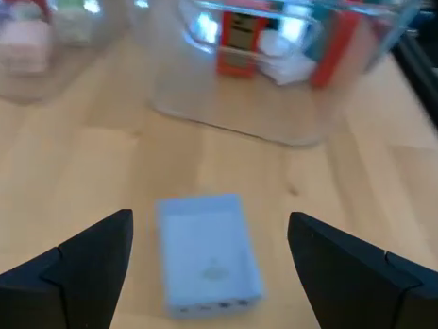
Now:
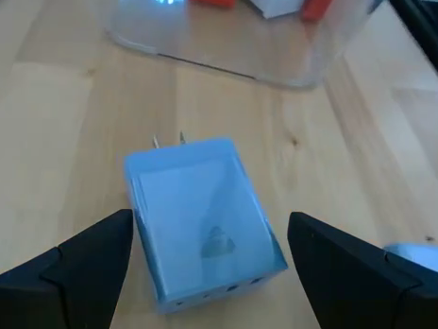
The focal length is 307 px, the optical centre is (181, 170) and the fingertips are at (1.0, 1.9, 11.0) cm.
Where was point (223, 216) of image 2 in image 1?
[222, 251]
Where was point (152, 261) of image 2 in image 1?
[166, 279]
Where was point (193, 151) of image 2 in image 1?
[208, 201]
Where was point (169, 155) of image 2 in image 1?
[190, 203]
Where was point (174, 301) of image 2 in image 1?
[177, 307]
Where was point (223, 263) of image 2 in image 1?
[218, 285]
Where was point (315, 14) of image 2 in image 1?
[322, 81]
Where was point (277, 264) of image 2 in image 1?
[258, 289]
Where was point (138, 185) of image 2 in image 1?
[164, 224]
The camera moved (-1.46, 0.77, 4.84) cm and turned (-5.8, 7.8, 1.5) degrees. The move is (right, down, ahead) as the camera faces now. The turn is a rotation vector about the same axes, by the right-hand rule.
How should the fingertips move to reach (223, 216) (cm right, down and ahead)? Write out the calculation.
Match in image 1: (222, 251)
Lens distortion: small
Without the rotation = (222, 251) rotated by (5.8, -7.8, -1.5) degrees = (181, 217)
Shift in x = 181 - 223 = -42 px
Pixels from centre = 181 - 181 = 0 px
Depth = (focal length · move right - pixels from centre · move ahead) / shift = (307 · (-1.46) - 0 · 4.84) / (-42) = (-448.22 - 0) / (-42) = -448.22 / (-42) = 10.7 cm
Right of the camera = (x - centre x) · depth / focal length = (223 - 181) · 10.7 / 307 = 1.5 cm
Down from the camera = (y - centre y) · depth / focal length = (216 - 170) · 10.7 / 307 = 1.6 cm
From the fingertips = (right, down, depth) - fingertips = (1.5, 1.6, 10.7) - (1.0, 1.9, 11.0) = (0.5, -0.3, -0.3) cm
Would the fingertips close on that exact spot? yes
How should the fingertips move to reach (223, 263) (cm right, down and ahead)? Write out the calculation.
Match in image 1: (218, 285)
Lens distortion: small
Without the rotation = (218, 285) rotated by (5.8, -7.8, -1.5) degrees = (178, 250)
Shift in x = 178 - 223 = -45 px
Pixels from centre = 178 - 181 = -3 px
Depth = (focal length · move right - pixels from centre · move ahead) / shift = (307 · (-1.46) - (-3) · 4.84) / (-45) = (-448.22 - (-14.52)) / (-45) = -433.7 / (-45) = 9.6 cm
Right of the camera = (x - centre x) · depth / focal length = (223 - 181) · 9.6 / 307 = 1.3 cm
Down from the camera = (y - centre y) · depth / focal length = (263 - 170) · 9.6 / 307 = 2.9 cm
From the fingertips = (right, down, depth) - fingertips = (1.3, 2.9, 9.6) - (1.0, 1.9, 11.0) = (0.3, 1.0, -1.4) cm
Would the fingertips close on that exact spot? yes
